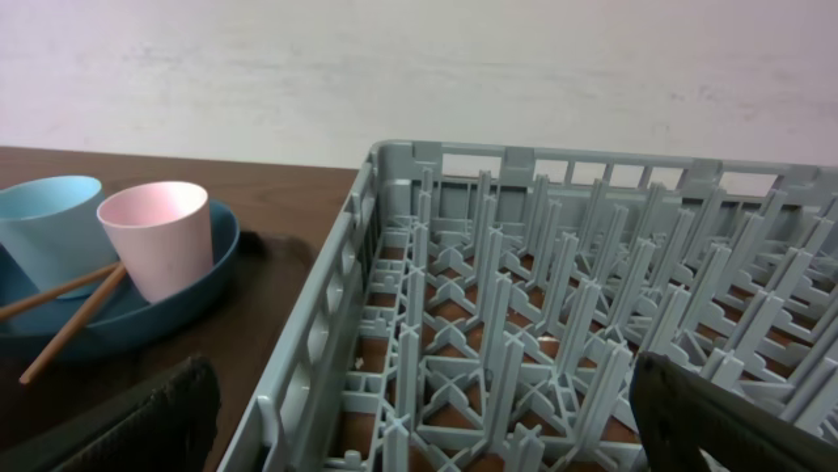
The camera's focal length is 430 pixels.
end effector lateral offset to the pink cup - 18 cm left
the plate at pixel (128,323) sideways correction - 19 cm left
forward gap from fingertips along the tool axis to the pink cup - 20 cm
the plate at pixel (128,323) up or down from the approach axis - down
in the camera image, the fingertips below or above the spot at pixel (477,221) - below
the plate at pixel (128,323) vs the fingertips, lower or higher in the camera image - higher
